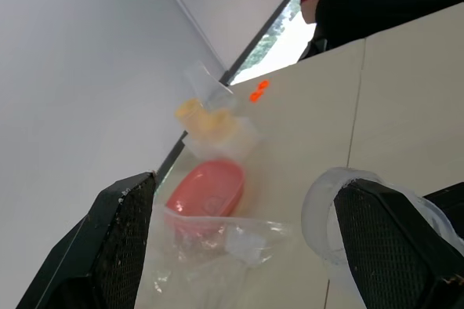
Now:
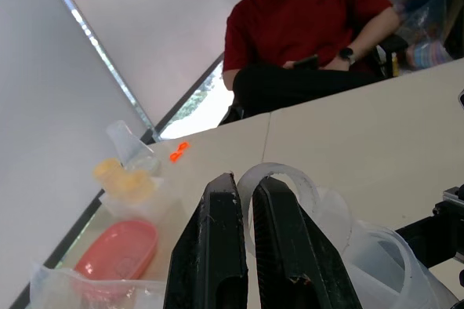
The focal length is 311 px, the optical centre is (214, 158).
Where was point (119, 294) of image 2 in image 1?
[211, 230]
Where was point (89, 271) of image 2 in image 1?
[179, 209]
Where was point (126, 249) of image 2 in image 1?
[213, 188]
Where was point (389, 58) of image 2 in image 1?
out of view
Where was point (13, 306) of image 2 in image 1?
hidden
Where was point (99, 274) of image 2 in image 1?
[189, 212]
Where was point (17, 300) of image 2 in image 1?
hidden
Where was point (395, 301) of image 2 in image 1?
out of view
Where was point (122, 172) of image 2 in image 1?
[205, 112]
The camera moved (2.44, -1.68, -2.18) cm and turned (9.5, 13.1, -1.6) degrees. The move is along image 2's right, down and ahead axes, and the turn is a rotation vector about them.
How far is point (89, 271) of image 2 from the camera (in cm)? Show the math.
Same point in image 1: (179, 209)
Lens distortion: small
Corrected for the turn = (179, 209) rotated by (-9.5, -13.1, 1.6) degrees = (98, 267)
Disparity in x = 98 − 89 = 9 px, too small to triangulate
Depth by eye ≈ 50.6 cm
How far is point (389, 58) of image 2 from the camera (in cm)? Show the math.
Same point in image 1: out of view, so can't triangulate
Depth by eye ≈ 104.0 cm
